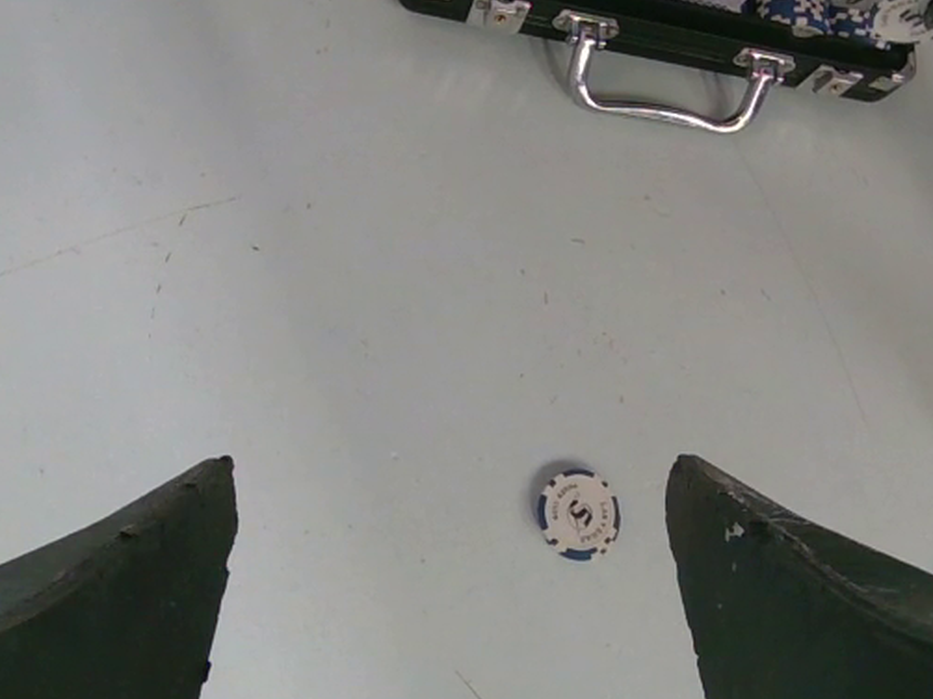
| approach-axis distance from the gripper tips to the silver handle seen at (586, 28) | 31.2 cm |
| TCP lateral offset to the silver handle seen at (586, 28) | Right: 6.7 cm |
